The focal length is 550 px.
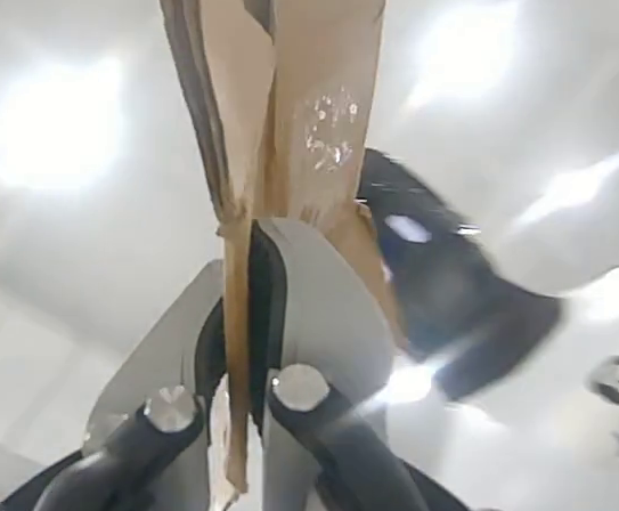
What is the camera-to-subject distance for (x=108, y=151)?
3.754 meters

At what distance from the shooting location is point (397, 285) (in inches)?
21.34

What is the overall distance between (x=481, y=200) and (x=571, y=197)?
2.401ft

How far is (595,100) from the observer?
445.0 centimetres

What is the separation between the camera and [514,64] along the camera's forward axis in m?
4.241

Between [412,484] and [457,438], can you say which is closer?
[412,484]

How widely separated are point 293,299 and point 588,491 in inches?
12.59

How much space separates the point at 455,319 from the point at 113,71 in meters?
3.675

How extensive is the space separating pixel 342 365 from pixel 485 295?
45.4 centimetres

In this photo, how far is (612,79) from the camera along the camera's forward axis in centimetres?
439.5

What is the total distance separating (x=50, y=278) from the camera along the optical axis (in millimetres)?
3904

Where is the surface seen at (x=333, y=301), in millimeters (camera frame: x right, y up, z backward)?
(5, -9, -103)

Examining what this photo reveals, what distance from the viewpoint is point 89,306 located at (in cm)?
407.7

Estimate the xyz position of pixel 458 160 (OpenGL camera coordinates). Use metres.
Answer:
(1.181, 0.735, -4.455)

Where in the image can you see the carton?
(283,58)

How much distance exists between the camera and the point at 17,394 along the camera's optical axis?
4.074 m
